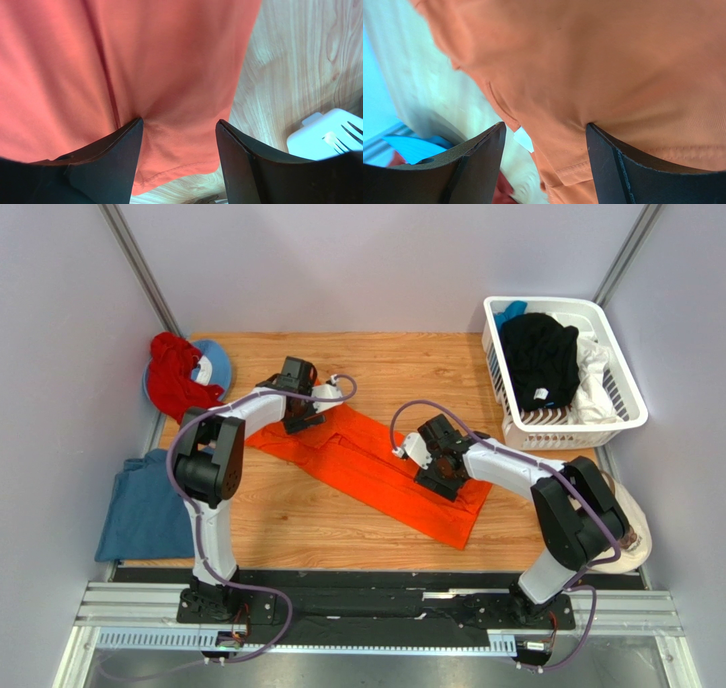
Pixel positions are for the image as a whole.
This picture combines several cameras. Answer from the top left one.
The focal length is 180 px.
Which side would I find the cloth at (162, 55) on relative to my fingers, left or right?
left

